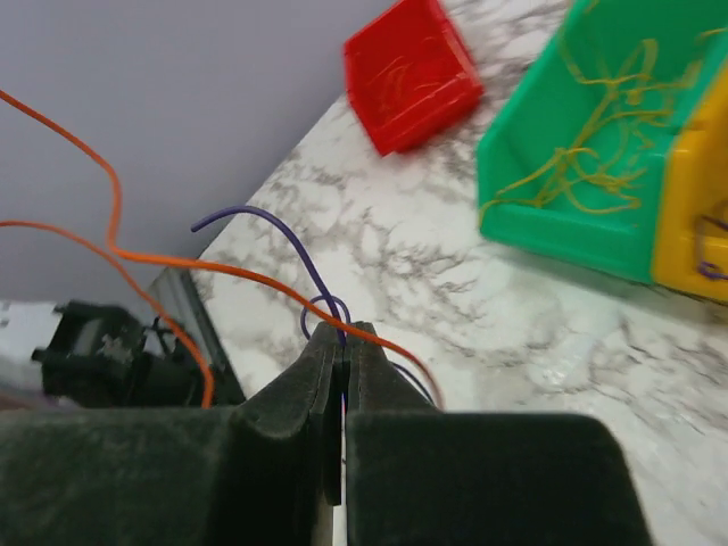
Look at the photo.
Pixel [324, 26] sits sixty-seven centimetres from the camera.
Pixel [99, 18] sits fifty-four centimetres from the camera.
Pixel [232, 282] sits fifty-six centimetres from the camera.
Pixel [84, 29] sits fifty-four centimetres from the camera.
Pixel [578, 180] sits thirty-two centimetres from the camera.
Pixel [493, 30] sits fifty-one centimetres from the camera.
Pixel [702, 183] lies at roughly twenty-one centimetres from the camera.
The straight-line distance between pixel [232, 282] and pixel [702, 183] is forty-eight centimetres.
